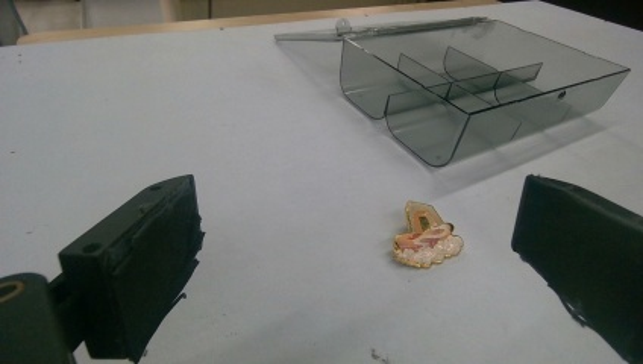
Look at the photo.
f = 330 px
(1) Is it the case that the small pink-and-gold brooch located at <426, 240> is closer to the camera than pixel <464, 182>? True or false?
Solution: True.
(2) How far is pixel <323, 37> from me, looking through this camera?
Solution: 14.8 inches.
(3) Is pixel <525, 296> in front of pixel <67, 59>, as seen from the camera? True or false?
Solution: True.
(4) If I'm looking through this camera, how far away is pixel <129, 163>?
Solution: 7.5 inches.
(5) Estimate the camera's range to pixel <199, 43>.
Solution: 13.3 inches.
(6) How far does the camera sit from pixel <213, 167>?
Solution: 7.6 inches.
